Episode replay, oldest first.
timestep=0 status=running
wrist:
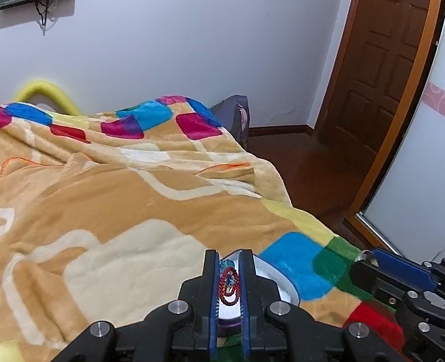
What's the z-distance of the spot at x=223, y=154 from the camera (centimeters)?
64.5 cm
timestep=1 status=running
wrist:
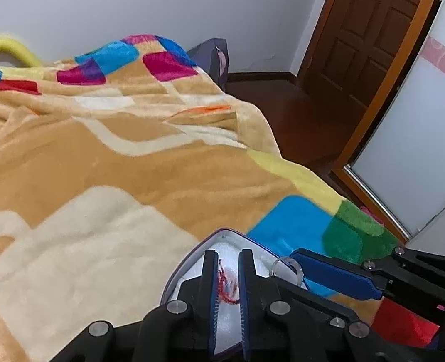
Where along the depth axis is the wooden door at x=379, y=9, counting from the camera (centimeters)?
116.6 cm
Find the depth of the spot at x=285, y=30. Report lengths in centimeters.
166.3 cm
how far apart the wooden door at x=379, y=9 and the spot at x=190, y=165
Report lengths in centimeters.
179.0 cm
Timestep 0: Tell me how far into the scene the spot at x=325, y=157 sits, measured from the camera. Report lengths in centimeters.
194.1 cm
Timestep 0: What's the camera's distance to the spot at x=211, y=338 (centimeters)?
6.9 cm
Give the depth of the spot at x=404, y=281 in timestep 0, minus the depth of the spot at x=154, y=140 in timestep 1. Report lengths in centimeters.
-16.3 cm
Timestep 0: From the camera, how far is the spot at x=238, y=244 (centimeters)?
32.1 cm
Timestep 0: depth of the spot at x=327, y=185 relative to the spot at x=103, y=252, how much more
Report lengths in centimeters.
133.4 cm
